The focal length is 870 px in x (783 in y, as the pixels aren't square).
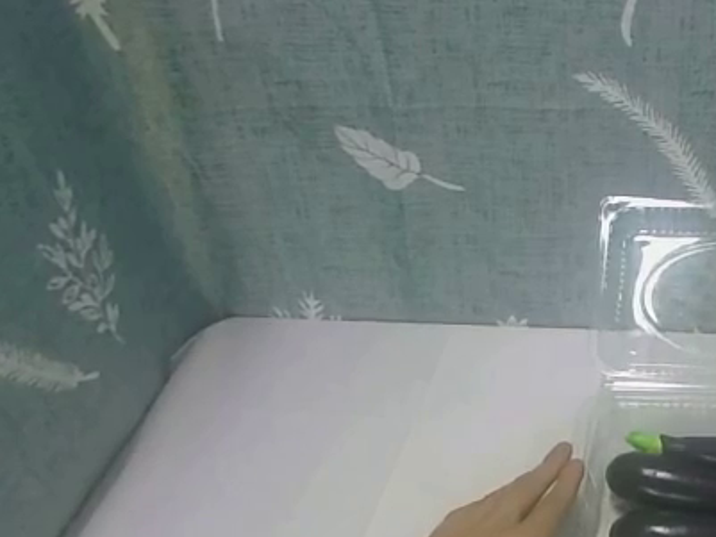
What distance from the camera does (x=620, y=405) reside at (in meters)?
0.650

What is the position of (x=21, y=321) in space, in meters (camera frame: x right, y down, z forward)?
(-0.186, 0.035, 0.630)

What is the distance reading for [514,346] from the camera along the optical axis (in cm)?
75.4

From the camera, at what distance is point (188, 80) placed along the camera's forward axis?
730 millimetres

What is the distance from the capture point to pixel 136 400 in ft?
2.524

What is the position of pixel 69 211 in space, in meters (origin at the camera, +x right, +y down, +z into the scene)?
(-0.169, -0.040, 0.656)

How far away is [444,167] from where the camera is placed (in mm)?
724

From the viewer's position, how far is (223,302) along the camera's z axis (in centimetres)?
86.5

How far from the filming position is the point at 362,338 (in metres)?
0.806

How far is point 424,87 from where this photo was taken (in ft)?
2.261

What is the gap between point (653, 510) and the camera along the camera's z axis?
1.881 feet
